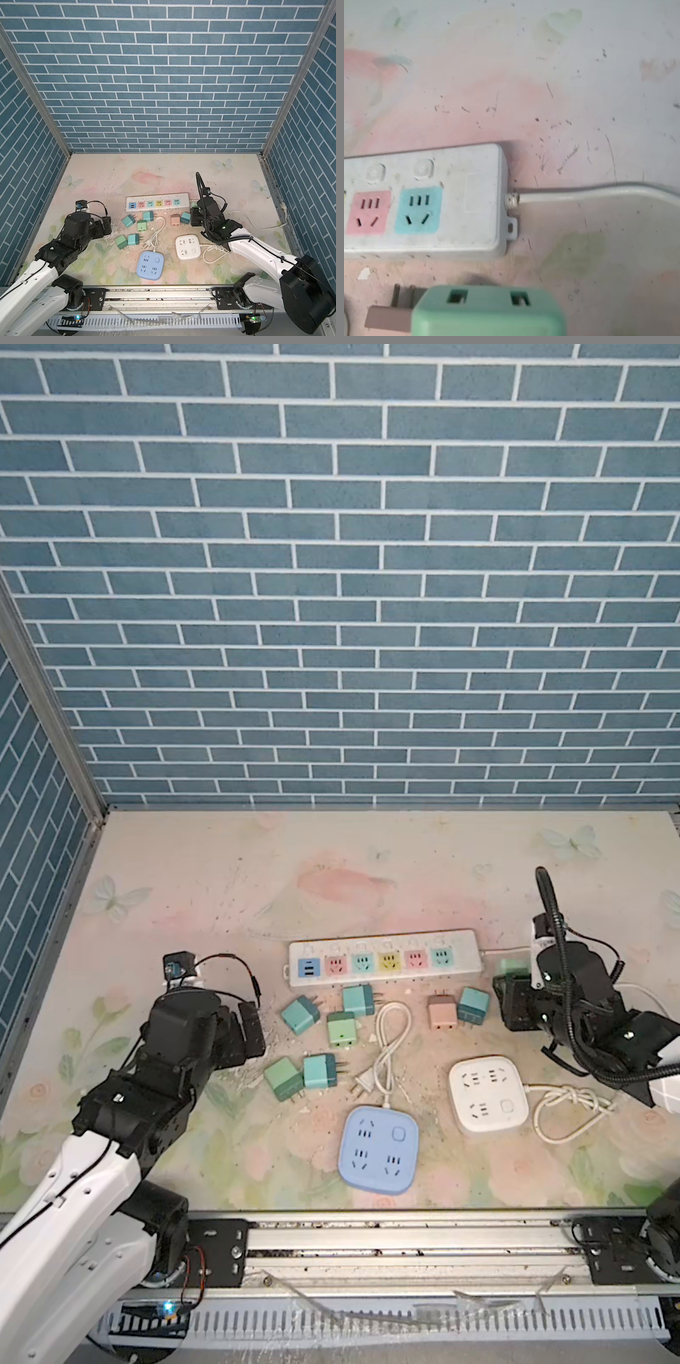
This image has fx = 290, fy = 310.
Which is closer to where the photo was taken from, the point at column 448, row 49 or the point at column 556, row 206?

the point at column 556, row 206

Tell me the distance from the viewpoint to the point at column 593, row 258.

approximately 20.4 centimetres

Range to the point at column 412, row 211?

approximately 20.6 centimetres

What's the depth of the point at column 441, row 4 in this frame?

approximately 37.2 centimetres

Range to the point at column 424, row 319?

approximately 6.5 centimetres

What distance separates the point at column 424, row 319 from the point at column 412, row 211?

approximately 15.1 centimetres

